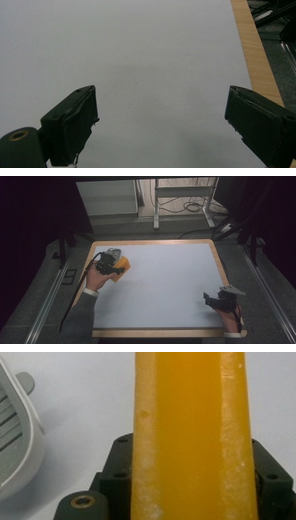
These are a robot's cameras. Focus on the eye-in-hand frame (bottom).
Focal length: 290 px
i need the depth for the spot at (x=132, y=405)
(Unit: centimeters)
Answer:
about 25.8 cm
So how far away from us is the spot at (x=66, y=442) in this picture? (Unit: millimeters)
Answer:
about 245 mm
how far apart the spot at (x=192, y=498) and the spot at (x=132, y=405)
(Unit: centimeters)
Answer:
about 20.2 cm
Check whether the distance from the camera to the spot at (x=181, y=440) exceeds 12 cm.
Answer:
no
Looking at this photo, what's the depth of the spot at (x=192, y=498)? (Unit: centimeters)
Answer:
about 6.2 cm
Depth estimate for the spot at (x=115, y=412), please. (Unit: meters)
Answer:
about 0.256 m
